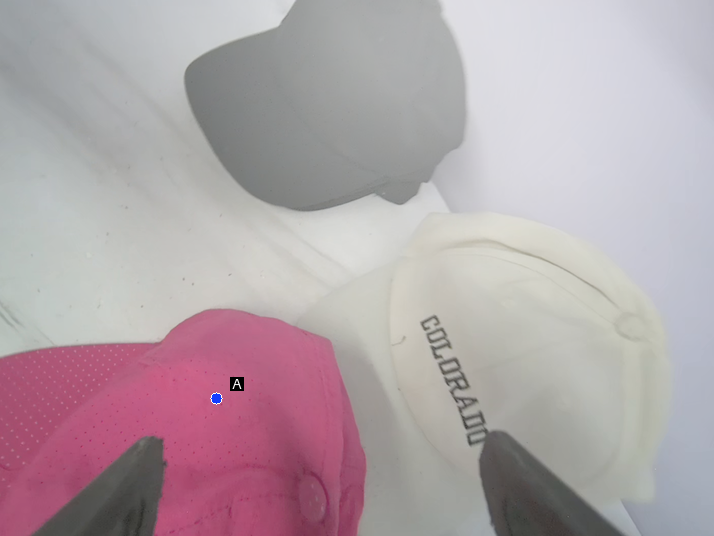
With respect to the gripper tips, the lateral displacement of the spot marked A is 50 millimeters left.
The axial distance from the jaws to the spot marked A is 55 millimeters.
